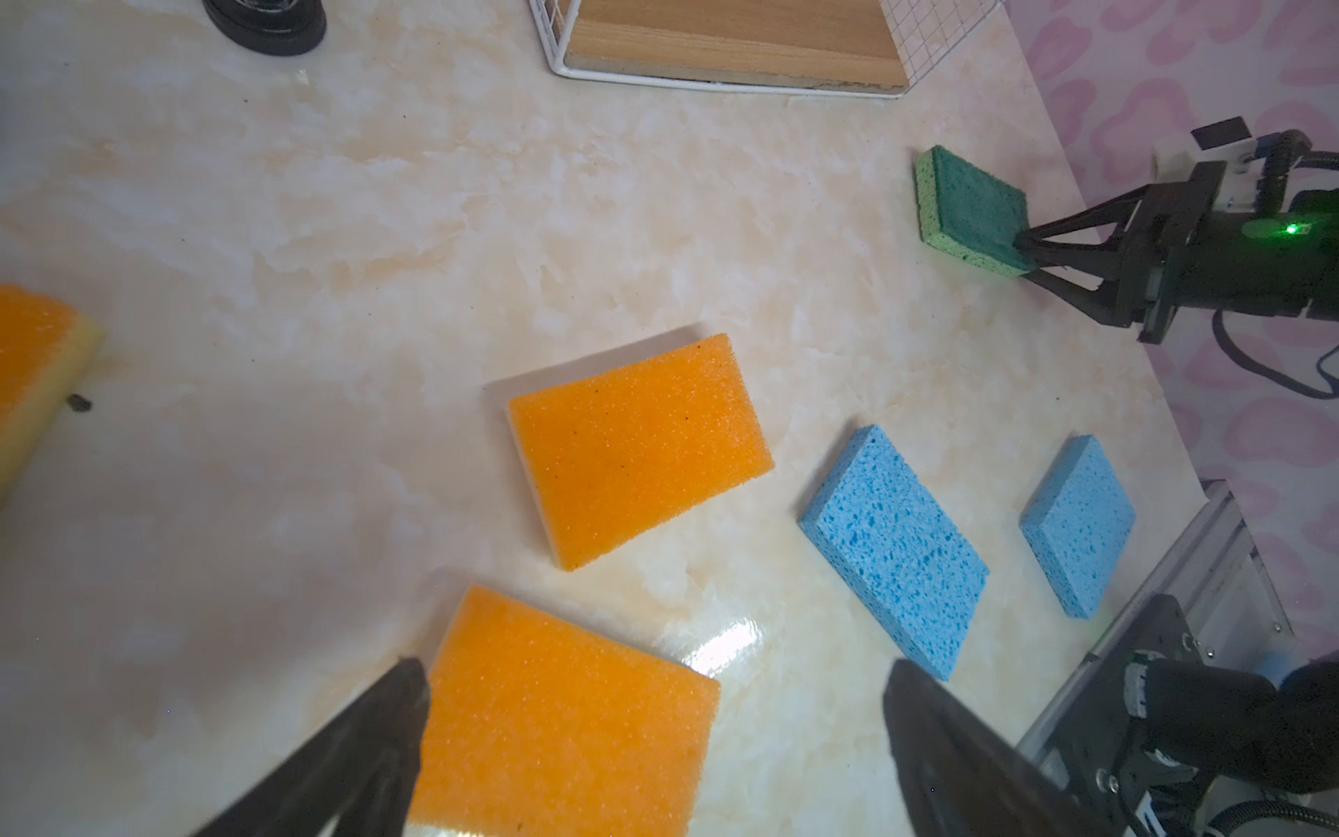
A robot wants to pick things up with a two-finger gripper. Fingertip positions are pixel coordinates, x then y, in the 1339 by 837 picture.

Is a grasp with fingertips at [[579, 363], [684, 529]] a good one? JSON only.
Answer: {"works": true}

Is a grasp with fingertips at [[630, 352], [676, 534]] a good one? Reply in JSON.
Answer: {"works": true}

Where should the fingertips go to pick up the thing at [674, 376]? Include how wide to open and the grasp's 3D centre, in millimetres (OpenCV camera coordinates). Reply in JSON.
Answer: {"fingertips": [[610, 352], [676, 538]], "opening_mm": 89, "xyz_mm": [-4, 12, 227]}

